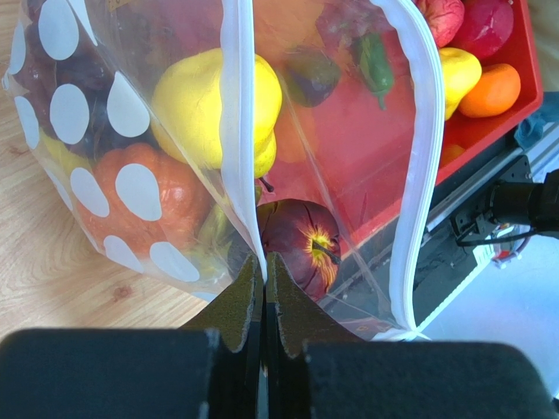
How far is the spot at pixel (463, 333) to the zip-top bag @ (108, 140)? 0.593m
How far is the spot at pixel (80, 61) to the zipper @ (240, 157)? 0.116m
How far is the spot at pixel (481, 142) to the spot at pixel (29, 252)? 0.473m
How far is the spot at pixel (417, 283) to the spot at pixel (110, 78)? 0.467m
